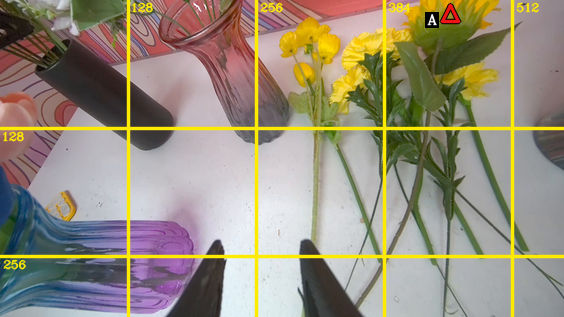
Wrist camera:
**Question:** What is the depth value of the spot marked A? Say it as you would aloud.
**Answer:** Twenty-five centimetres

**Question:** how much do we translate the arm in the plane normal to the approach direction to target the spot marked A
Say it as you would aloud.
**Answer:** Twenty-two centimetres right, nine centimetres up

